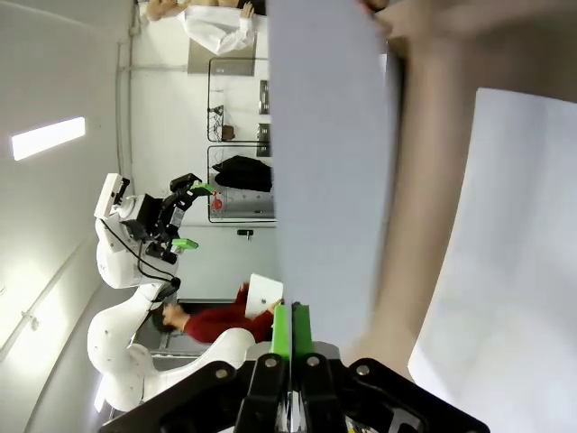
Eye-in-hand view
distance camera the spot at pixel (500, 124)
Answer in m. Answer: It's 0.197 m away.
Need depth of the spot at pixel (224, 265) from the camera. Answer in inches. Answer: The depth is 181.3 in.
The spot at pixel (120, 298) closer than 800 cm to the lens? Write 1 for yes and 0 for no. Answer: 1
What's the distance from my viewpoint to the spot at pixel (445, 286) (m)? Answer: Maybe 0.274 m.
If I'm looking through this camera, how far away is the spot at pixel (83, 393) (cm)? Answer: Somewhere near 245.2 cm.
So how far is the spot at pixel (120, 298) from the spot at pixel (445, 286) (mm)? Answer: Just about 4150 mm.
